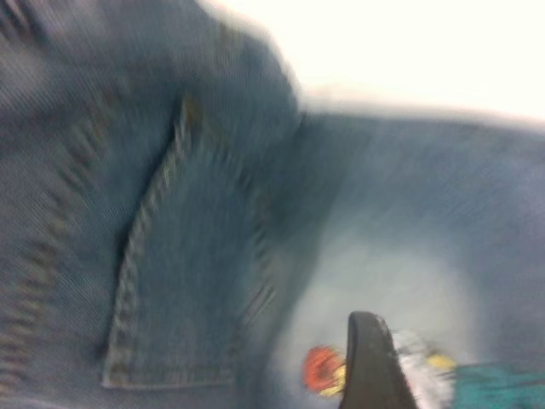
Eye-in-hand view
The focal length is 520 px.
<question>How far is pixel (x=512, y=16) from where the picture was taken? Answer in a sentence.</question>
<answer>Relative to the camera, pixel (x=512, y=16) sits at a depth of 0.28 meters.</answer>
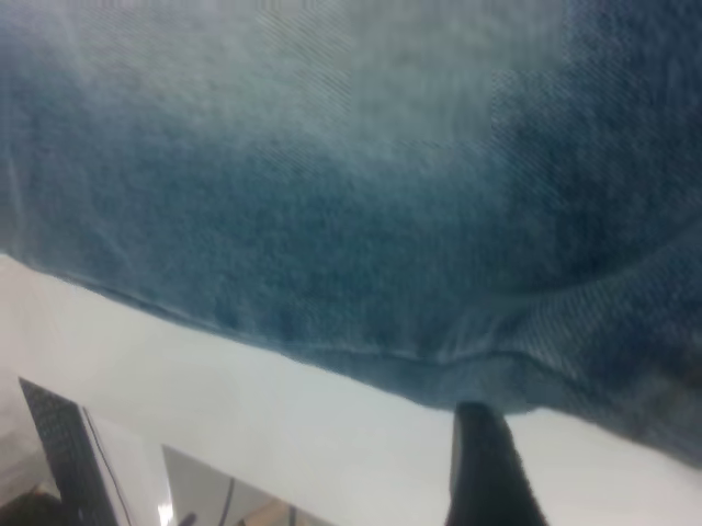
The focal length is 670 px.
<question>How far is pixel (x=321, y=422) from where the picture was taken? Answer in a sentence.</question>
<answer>Relative to the camera, pixel (x=321, y=422) sits at a depth of 0.21 meters.</answer>
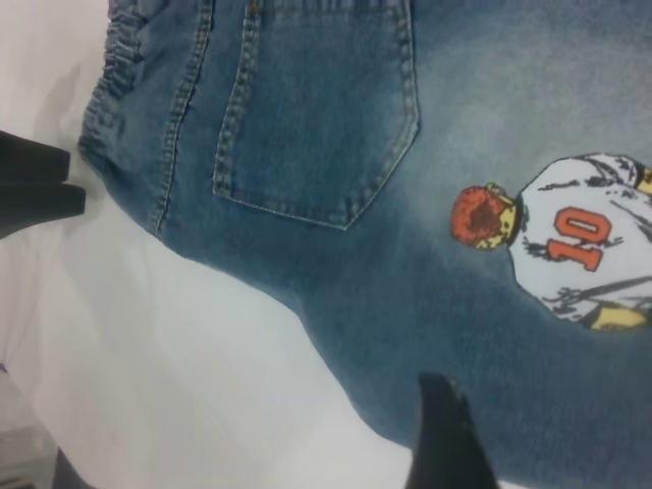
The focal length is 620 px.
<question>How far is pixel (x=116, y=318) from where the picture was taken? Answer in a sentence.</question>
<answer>Relative to the camera, pixel (x=116, y=318) sits at a depth of 0.47 meters.</answer>
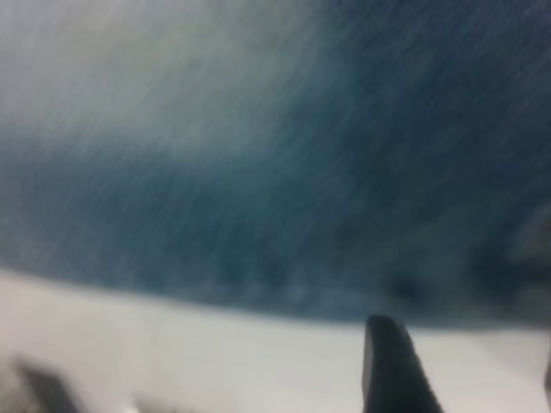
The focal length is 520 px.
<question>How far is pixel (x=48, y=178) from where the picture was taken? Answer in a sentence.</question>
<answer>Relative to the camera, pixel (x=48, y=178) sits at a depth of 0.19 meters.</answer>
